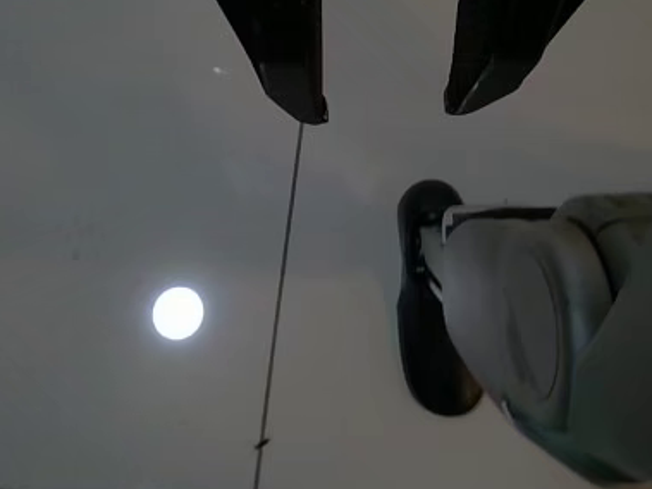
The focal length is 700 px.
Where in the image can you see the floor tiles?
(35, 109)

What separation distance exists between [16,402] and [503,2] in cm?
61.1

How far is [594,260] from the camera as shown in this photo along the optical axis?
8.28 inches

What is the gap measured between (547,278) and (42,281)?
50.6cm

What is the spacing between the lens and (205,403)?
0.601 m

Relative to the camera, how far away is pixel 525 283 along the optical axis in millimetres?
236

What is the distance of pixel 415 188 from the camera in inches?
23.87

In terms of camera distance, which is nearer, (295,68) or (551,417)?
(295,68)

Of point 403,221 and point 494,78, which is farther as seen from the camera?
point 403,221

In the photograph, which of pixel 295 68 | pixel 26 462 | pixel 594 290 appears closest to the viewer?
pixel 295 68

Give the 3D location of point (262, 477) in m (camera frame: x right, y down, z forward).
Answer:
(-0.052, 0.189, 0.592)

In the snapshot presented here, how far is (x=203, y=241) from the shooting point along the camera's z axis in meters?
0.620

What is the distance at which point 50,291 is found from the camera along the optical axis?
61.2 centimetres

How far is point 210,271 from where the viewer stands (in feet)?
2.022

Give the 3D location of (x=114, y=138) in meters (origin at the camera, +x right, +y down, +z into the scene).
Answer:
(-0.195, -0.098, 0.636)

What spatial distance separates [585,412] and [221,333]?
1.439ft

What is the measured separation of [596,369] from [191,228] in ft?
1.555

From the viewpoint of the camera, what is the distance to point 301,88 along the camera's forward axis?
88 mm
